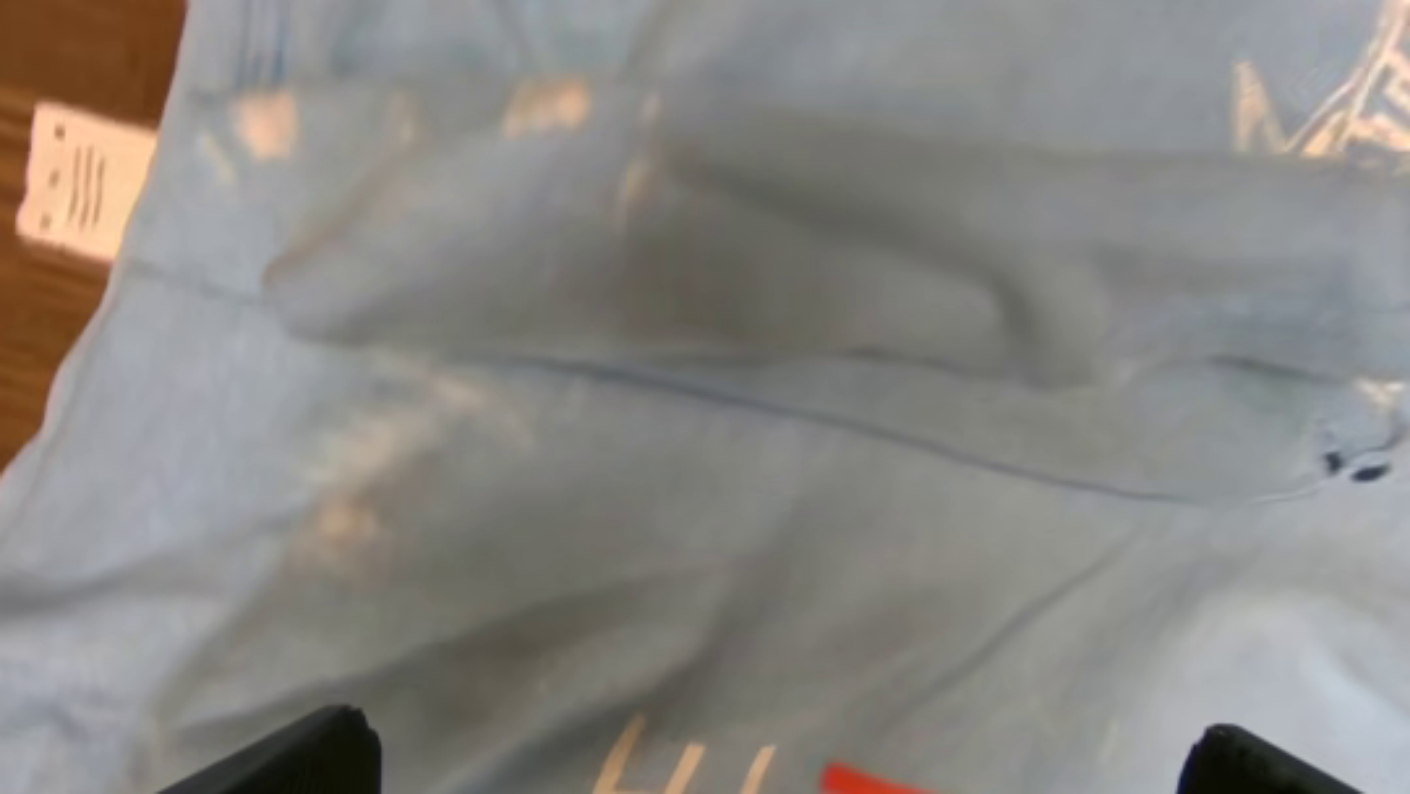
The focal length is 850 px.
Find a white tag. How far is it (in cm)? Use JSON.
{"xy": [90, 152], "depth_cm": 16.5}
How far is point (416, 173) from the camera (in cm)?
13.4
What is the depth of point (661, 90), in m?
0.141
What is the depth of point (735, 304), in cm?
14.5
